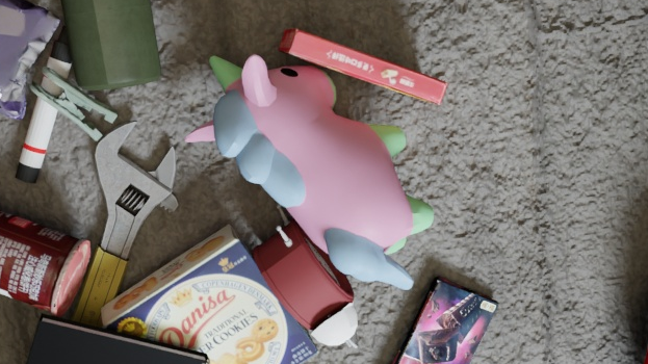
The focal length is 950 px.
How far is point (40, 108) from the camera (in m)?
0.807
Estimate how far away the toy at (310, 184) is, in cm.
79.1
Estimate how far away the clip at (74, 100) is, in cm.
80.5
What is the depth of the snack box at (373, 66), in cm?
80.6
